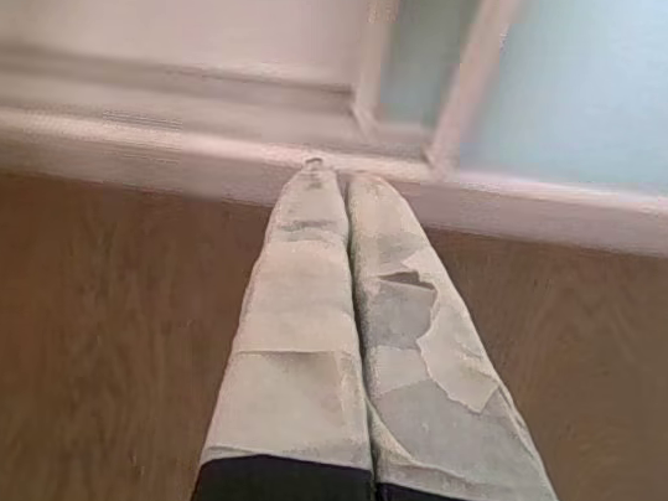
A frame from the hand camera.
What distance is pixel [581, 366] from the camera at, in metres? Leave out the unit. 0.791
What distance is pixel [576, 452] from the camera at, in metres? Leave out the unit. 0.758
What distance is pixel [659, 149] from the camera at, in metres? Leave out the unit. 0.688
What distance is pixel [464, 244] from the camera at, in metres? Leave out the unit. 0.822
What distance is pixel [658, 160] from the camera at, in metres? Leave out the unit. 0.699
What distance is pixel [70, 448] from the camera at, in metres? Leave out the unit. 0.691
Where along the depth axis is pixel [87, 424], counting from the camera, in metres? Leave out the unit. 0.701
